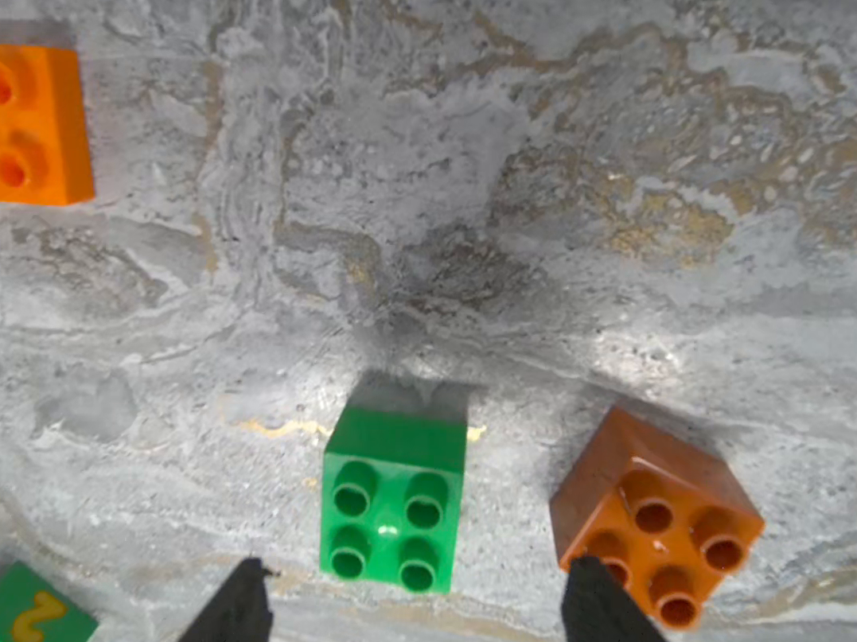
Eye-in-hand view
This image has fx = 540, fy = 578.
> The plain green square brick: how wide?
0.03 metres
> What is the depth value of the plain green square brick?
0.12 metres
